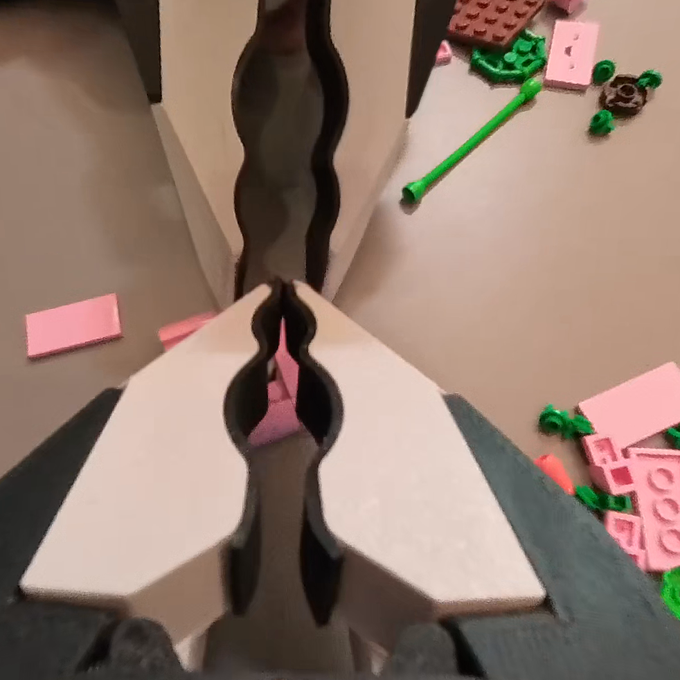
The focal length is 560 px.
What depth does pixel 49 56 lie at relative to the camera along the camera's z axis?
0.231 m

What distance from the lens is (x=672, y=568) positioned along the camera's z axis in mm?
156

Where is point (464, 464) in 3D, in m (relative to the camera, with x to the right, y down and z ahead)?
(0.017, 0.018, 0.084)

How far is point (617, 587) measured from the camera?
0.226 feet

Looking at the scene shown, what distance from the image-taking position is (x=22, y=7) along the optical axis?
0.243 m

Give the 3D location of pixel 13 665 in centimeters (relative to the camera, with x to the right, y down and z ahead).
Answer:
(-3.4, 3.4, 5.5)

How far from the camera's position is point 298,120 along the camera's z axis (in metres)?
0.217

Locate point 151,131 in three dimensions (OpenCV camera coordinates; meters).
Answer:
(-0.077, -0.084, 0.216)

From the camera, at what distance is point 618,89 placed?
0.215m

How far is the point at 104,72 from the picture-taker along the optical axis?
22.8 centimetres

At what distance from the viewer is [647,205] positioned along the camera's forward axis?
7.94 inches

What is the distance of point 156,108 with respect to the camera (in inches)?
5.53
